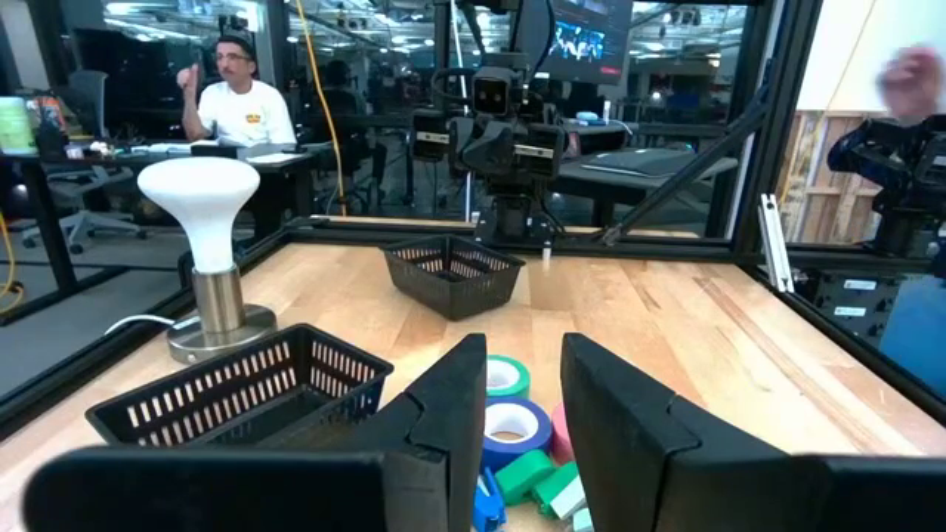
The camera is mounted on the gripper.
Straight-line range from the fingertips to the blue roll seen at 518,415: 10.3 inches.
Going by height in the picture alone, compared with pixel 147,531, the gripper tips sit higher.
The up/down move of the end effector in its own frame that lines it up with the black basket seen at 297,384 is 6.7 inches down.
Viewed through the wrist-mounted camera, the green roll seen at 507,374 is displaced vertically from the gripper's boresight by 6.3 inches down.
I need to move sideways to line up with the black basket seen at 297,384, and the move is 6.4 inches to the left.
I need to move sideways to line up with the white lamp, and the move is 9.5 inches to the left.
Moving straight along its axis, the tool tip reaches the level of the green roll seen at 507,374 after 9.7 inches.
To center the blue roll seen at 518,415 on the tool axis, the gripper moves 0.8 inches to the right and 6.5 inches down.
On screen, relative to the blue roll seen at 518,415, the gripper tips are higher.
